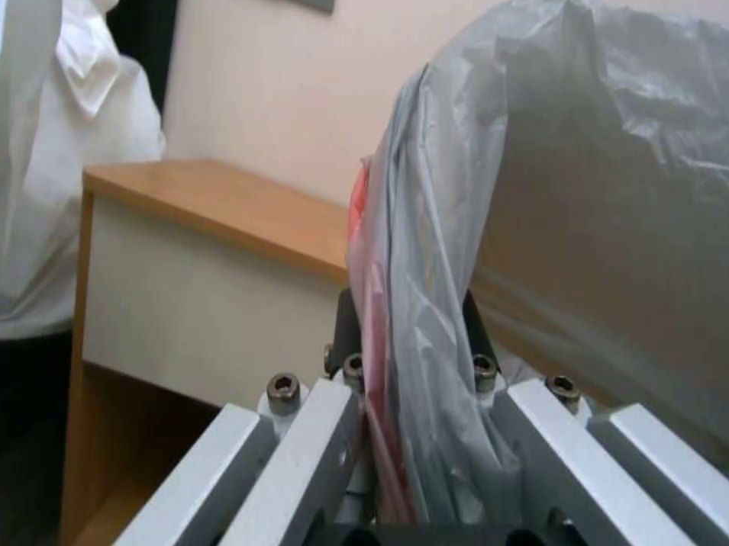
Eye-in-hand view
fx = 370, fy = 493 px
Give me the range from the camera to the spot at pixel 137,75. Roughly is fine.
23 in
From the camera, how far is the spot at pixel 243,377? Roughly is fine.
15 in
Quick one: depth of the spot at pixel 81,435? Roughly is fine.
17 in
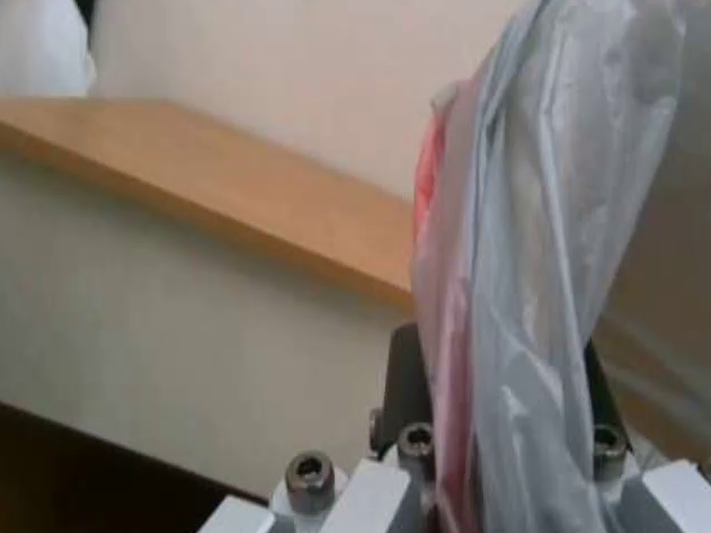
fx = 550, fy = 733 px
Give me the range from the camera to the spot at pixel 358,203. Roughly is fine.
23 in
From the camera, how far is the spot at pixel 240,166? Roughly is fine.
21 in
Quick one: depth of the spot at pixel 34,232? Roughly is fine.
16 in
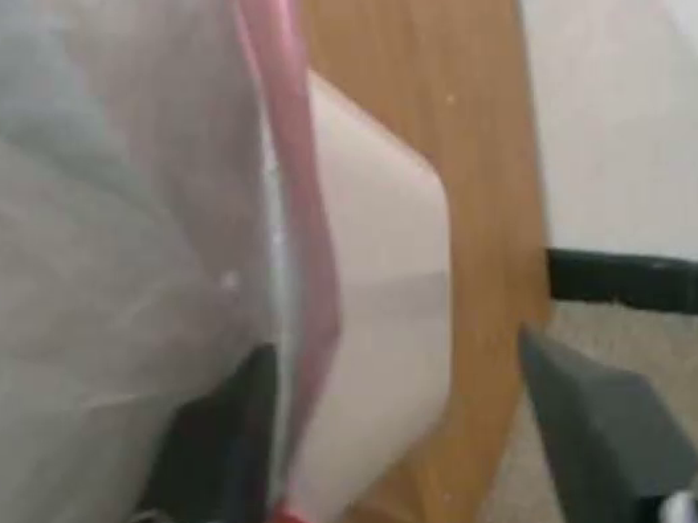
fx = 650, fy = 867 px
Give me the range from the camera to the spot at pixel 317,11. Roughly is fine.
16 in
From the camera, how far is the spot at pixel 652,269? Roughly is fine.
28 in
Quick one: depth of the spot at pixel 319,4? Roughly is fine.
16 in
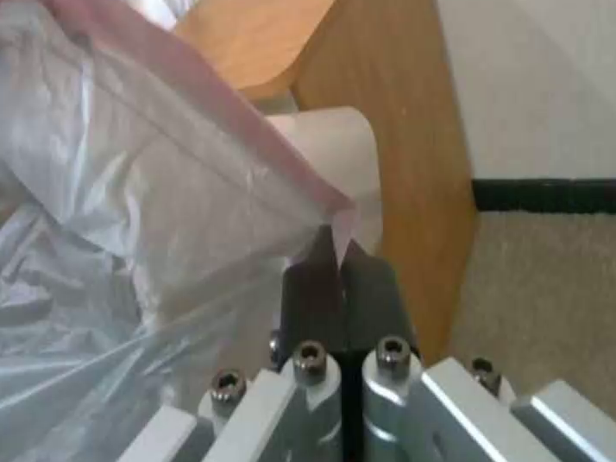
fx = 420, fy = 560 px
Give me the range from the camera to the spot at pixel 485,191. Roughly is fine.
31 in
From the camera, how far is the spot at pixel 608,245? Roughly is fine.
26 in
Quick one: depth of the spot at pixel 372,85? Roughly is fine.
20 in
